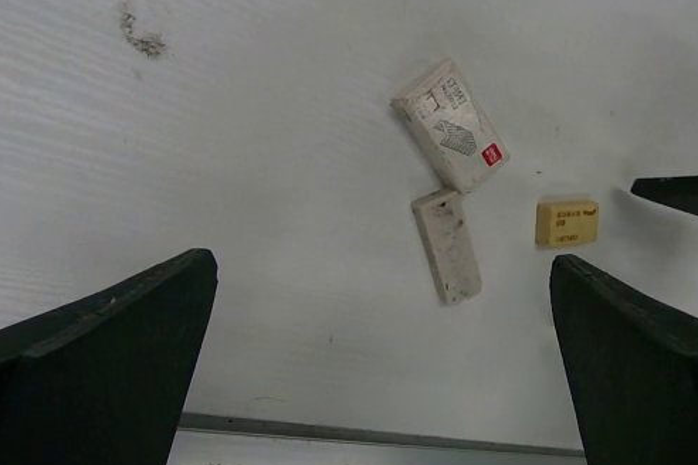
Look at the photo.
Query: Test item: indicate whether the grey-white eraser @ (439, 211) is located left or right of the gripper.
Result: Right
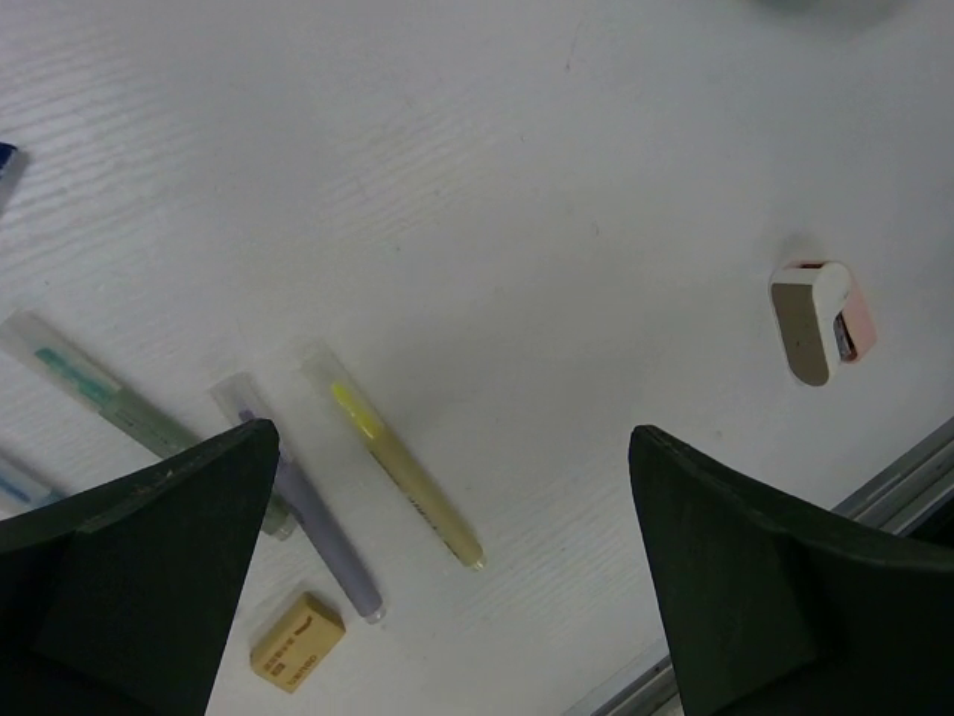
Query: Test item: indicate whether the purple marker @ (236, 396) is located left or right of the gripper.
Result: Left
